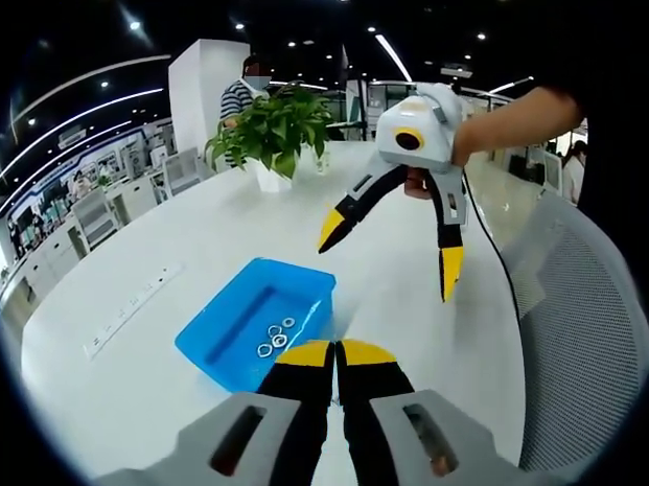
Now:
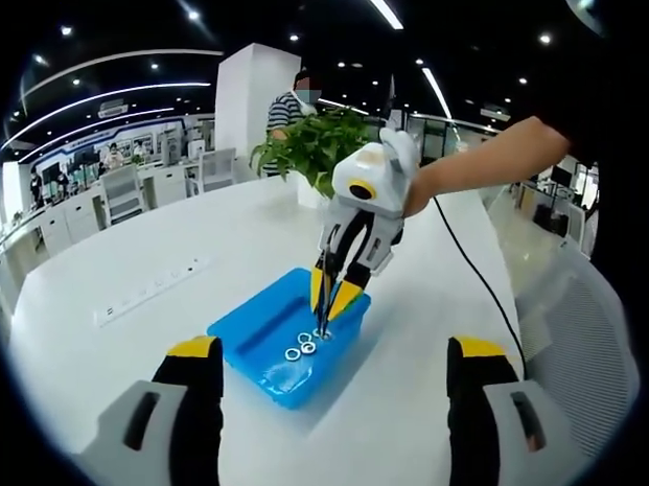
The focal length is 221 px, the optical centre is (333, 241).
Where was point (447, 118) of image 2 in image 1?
[408, 81]
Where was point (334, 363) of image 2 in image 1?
hidden
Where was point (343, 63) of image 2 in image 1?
[293, 42]
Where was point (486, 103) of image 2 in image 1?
[446, 63]
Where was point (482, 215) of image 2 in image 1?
hidden
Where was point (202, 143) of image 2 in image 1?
[163, 149]
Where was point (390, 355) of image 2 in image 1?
[368, 335]
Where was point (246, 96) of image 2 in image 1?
[199, 93]
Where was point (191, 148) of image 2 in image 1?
[154, 157]
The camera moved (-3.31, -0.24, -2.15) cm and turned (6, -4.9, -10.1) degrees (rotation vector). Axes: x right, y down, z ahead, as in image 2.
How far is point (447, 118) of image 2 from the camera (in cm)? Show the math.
In image 1: (408, 81)
Lens distortion: too large to triangulate
Depth ≈ 461.7 cm
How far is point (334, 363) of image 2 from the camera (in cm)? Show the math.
In image 1: hidden, so can't triangulate
Depth ≈ 23.1 cm
